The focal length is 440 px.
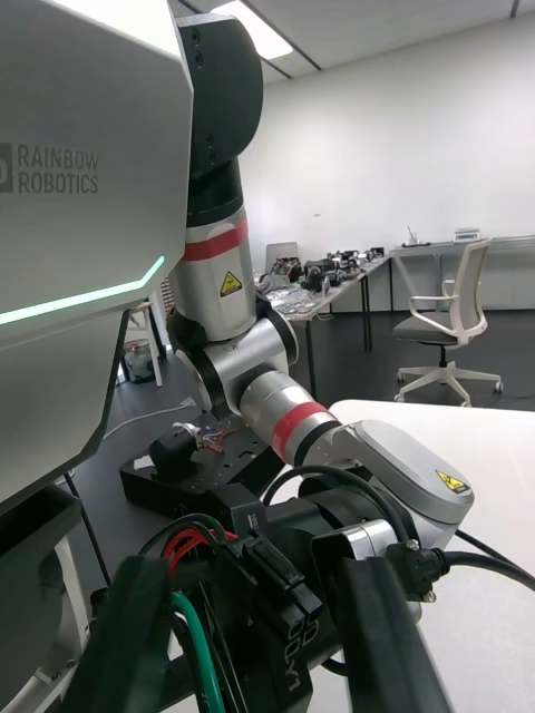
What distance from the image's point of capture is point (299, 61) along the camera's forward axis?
13.930ft

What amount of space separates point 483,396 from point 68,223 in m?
2.967

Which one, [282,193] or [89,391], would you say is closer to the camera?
[89,391]

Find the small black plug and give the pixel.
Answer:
(279, 602)

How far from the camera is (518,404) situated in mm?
2585

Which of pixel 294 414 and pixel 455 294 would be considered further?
pixel 455 294

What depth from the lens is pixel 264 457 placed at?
2025 mm

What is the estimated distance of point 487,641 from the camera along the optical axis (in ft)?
1.558

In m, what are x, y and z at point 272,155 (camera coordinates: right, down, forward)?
(0.126, -2.275, 4.902)

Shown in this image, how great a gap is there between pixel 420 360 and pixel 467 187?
1932 mm

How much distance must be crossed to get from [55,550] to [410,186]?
4709 millimetres

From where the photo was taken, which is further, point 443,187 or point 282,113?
point 282,113

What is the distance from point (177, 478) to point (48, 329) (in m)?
1.777

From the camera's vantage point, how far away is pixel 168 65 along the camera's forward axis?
0.203 meters

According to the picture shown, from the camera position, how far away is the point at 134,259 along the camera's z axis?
230 millimetres

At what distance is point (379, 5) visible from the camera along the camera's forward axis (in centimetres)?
338.8

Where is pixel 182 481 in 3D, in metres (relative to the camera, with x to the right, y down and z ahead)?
(-0.333, 0.524, 1.845)

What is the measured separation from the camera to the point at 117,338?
0.836ft
